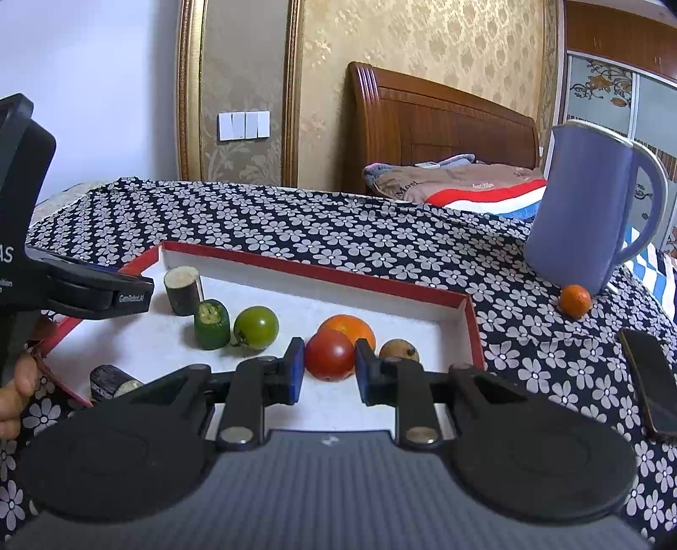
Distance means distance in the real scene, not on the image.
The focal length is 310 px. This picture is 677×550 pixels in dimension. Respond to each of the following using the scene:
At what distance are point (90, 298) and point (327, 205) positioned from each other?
43.5 cm

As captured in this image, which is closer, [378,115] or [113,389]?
[113,389]

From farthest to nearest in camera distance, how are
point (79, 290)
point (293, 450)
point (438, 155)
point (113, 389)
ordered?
point (438, 155), point (113, 389), point (79, 290), point (293, 450)

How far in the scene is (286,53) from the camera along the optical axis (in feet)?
2.850

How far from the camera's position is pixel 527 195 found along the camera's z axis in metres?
1.260

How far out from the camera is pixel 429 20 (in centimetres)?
111.2

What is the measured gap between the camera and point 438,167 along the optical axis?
1.271 meters

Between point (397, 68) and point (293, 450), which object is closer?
point (293, 450)

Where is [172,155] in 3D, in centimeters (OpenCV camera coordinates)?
(-51.9, -37.5, 91.3)

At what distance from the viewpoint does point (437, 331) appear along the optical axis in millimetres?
265

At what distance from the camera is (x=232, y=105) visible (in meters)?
0.869

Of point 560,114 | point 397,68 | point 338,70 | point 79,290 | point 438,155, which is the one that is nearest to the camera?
point 79,290

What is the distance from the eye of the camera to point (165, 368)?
0.690 feet

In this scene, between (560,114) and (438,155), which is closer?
(438,155)

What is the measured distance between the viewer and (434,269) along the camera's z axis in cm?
36.7

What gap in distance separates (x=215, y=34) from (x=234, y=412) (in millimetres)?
1048

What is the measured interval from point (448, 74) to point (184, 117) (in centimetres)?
129.6

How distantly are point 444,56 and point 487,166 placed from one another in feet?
2.013

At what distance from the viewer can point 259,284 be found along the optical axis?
0.983ft

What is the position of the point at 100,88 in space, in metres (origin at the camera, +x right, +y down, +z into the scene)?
(-0.700, -0.551, 0.659)

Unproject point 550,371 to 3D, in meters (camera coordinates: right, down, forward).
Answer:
(0.197, 0.092, 0.218)

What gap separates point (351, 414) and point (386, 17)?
4.727ft

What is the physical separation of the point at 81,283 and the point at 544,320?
395mm
